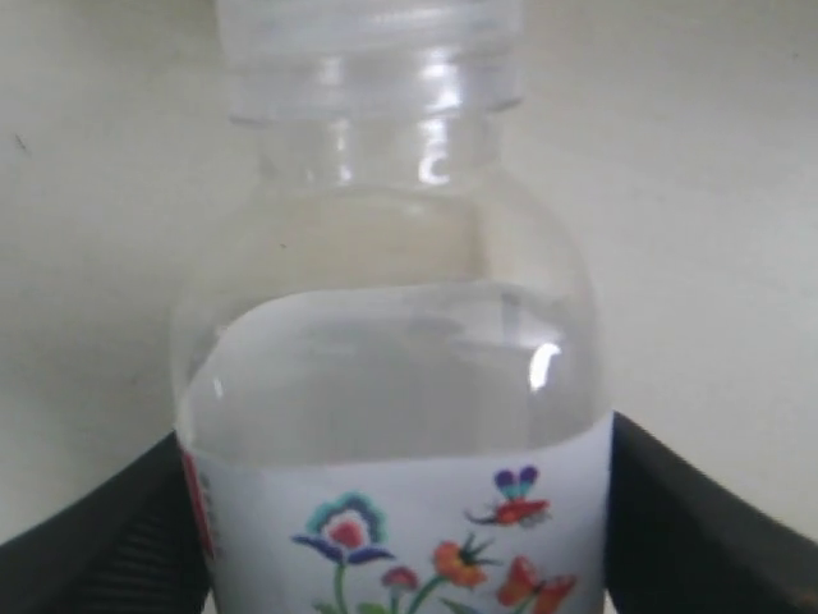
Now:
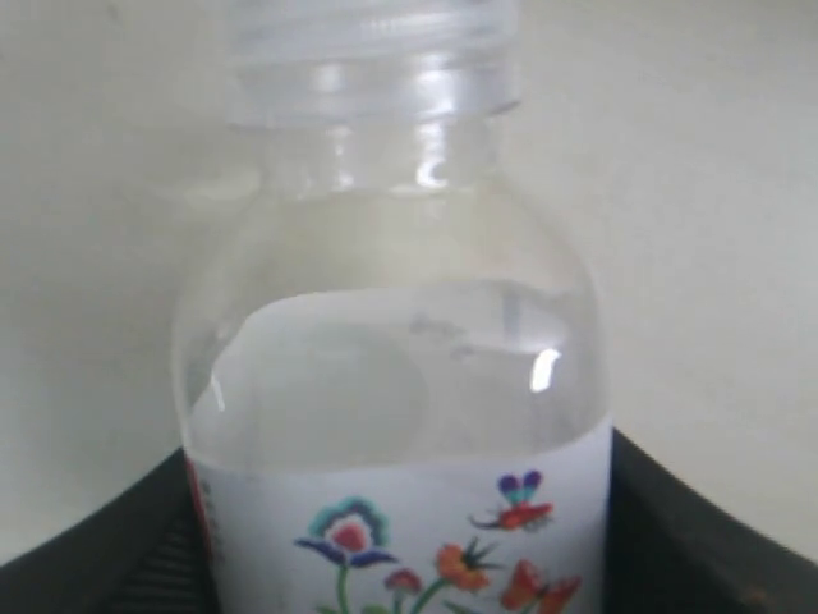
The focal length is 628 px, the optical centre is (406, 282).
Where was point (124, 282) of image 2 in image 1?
[21, 444]
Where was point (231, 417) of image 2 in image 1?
moved
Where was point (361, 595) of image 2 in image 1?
moved
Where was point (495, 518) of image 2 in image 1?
moved
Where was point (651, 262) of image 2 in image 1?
[618, 393]
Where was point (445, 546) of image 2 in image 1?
moved
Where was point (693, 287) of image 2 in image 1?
[666, 416]
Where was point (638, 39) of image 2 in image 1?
[584, 162]
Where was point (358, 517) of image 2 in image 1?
moved
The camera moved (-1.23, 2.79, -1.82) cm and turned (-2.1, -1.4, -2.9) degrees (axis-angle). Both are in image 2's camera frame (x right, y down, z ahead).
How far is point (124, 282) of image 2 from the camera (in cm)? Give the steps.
In image 1: (21, 444)
Lens distortion: small
Corrected for the turn = (21, 444) rotated by (2.1, 1.4, 2.9) degrees = (38, 399)
Shift in y = 399 − 282 = 117 px
Pixels from centre = 399 − 282 = 117 px
Depth = (focal length × move down − pixels from centre × move ahead) ÷ shift = (628 × 2.79 − 117 × (-1.82)) ÷ 117 = (1752.12 − (-212.94)) ÷ 117 = 1965.06 ÷ 117 = 16.8 cm
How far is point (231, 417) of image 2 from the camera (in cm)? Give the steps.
In image 1: it moved, so can't triangulate
Depth by eye ≈ 8.2 cm
